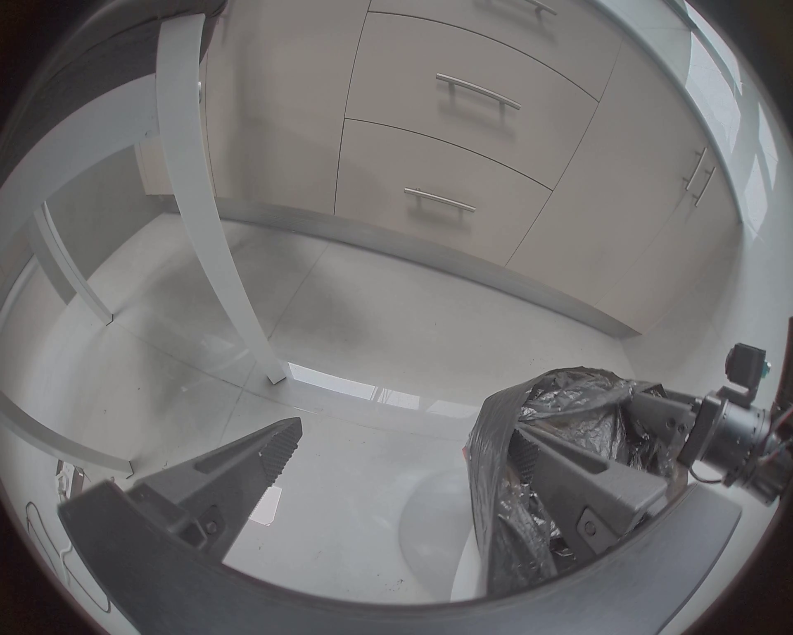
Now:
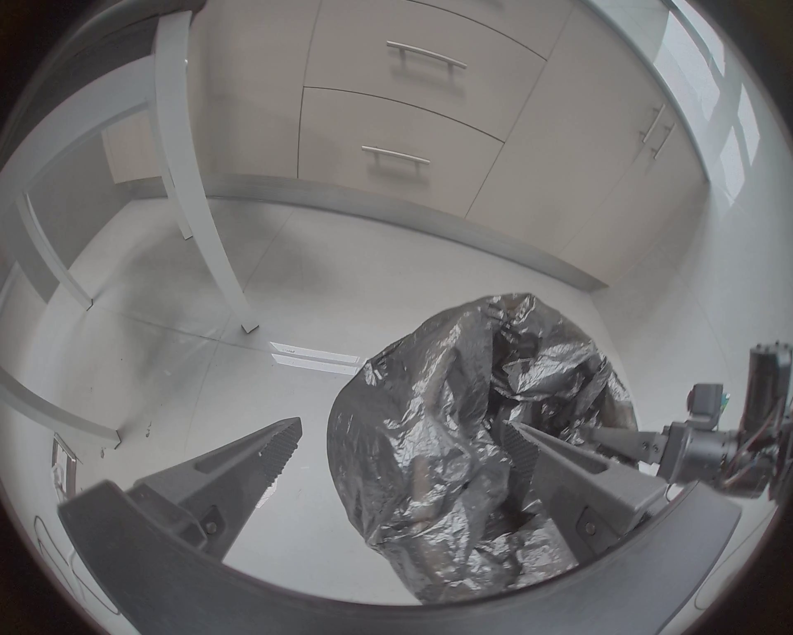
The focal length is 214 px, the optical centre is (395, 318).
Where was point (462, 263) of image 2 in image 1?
[498, 312]
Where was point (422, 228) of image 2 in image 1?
[458, 272]
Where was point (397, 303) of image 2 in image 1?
[432, 359]
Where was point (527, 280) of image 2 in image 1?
[561, 328]
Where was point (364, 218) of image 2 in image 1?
[399, 258]
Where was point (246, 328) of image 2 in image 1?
[272, 379]
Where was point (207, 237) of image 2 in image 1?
[236, 299]
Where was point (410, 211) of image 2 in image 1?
[447, 254]
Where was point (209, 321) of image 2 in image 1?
[233, 363]
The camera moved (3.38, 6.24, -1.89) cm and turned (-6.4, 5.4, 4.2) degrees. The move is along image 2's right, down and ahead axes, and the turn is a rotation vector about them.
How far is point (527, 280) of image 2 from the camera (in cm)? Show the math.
Same point in image 1: (561, 328)
Lens distortion: too large to triangulate
Depth by eye ≈ 67.5 cm
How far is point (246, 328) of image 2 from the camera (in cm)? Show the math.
Same point in image 1: (272, 379)
Lens distortion: too large to triangulate
Depth by eye ≈ 31.9 cm
